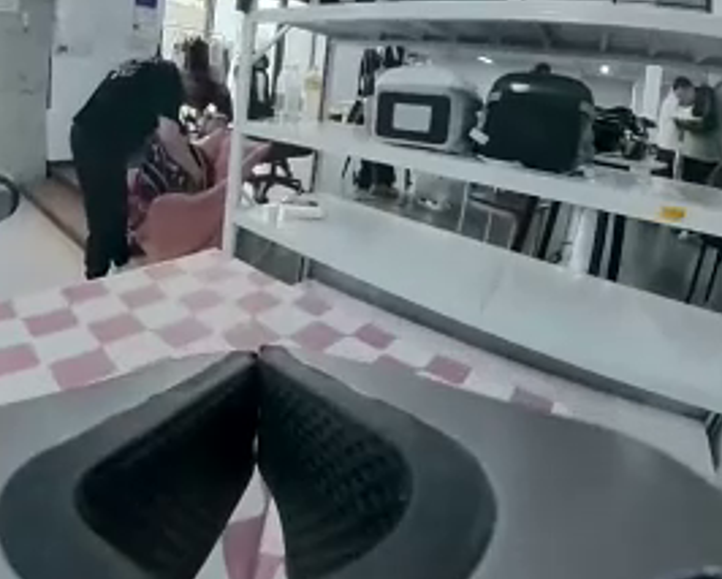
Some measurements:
Which one is more distant from the lens: the spot at pixel (359, 6) or the spot at pixel (508, 44)?
=> spot at pixel (508, 44)
Let me know the depth of the spot at pixel (571, 289). (in m) Leave out the unit.
=> 1.44
Quick one: depth of the spot at pixel (74, 191)? (in m) Leave out the unit.
=> 2.90
From the camera, how far is the spot at pixel (511, 278)? (in m) Leave out the unit.
=> 1.46
Can you tell if the spot at pixel (541, 115) is closer to the camera than the spot at pixel (139, 20)? (Y/N)
=> Y
Quick check: how far is the spot at pixel (508, 44) from the spot at pixel (359, 6)? (in m) Leave out the unit.
=> 0.67
How far is the spot at pixel (139, 20) to the spot at pixel (511, 278)? (in m) Leave out the unit.
=> 4.51
